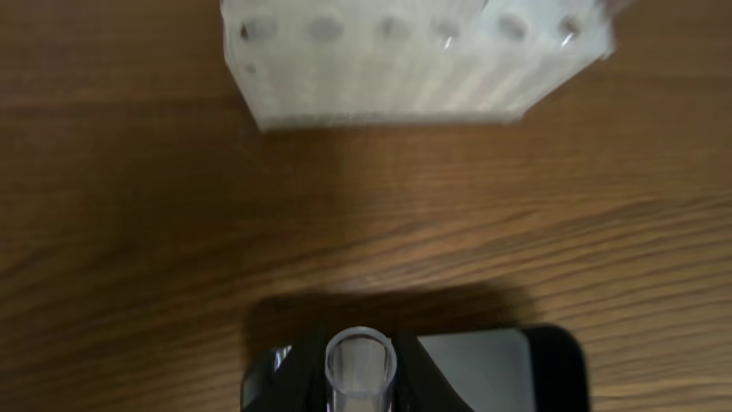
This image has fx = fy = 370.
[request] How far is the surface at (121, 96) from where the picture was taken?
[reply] About 0.246 metres
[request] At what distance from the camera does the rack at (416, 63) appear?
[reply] About 0.190 metres
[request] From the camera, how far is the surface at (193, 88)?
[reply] About 0.251 metres
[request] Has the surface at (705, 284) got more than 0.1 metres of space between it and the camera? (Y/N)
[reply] Y
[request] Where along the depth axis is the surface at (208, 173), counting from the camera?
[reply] About 0.243 metres
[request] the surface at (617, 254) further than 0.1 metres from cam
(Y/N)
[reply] Y
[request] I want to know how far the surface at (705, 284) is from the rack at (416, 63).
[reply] About 0.261 metres
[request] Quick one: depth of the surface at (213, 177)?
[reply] About 0.242 metres
